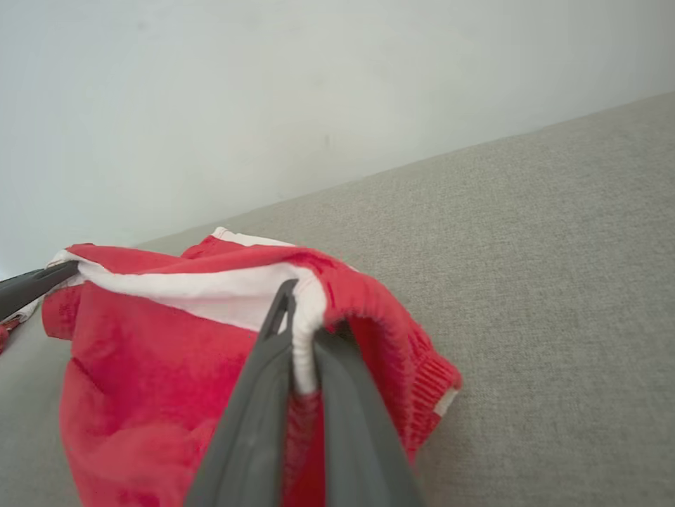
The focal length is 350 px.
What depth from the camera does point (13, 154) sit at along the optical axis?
0.678m

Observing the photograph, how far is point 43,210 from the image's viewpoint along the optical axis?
76.2 cm

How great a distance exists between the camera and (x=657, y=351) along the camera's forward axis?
0.136 metres

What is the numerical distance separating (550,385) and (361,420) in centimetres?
11.9

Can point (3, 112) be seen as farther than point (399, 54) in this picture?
Yes

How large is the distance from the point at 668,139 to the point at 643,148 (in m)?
0.017

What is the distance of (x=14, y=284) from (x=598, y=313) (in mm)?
358

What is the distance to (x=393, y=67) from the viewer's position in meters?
0.461

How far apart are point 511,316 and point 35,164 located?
90.2 cm

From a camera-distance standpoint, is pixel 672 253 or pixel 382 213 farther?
pixel 382 213

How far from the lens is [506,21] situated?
409 millimetres

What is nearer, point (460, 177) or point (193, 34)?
point (460, 177)

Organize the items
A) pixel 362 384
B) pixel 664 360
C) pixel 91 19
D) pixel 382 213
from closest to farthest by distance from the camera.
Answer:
pixel 362 384, pixel 664 360, pixel 382 213, pixel 91 19

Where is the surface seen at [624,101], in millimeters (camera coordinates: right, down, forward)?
(342, -181, 430)

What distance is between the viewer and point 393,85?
0.472 meters

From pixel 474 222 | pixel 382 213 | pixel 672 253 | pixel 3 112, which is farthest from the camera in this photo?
pixel 3 112

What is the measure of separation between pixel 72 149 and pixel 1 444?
0.577 metres

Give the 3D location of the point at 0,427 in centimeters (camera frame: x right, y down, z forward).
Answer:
(-30.3, 15.5, 27.2)

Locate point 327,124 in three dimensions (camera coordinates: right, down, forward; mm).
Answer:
(-15, -188, 520)

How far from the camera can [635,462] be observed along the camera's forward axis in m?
0.113

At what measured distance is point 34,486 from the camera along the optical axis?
0.670 feet

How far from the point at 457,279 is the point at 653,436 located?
0.349 feet

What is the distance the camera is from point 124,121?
22.95 inches
